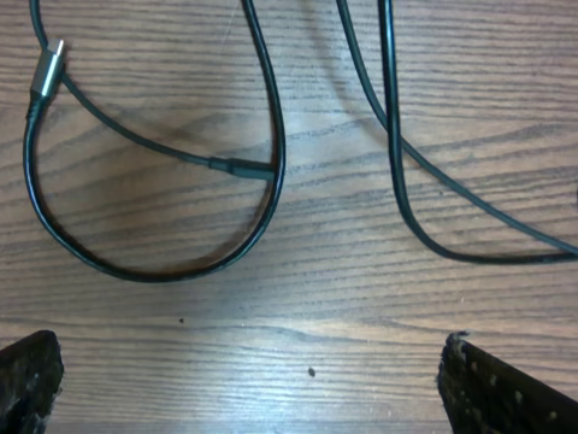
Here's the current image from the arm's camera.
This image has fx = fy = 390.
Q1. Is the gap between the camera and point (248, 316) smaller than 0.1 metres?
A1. no

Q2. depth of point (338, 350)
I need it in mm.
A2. 247 millimetres

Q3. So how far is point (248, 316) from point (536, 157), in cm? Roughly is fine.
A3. 19 centimetres

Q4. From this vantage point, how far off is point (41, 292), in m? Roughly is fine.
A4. 0.22 metres

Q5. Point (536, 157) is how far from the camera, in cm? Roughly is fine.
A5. 23 centimetres

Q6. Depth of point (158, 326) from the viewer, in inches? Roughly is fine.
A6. 9 inches

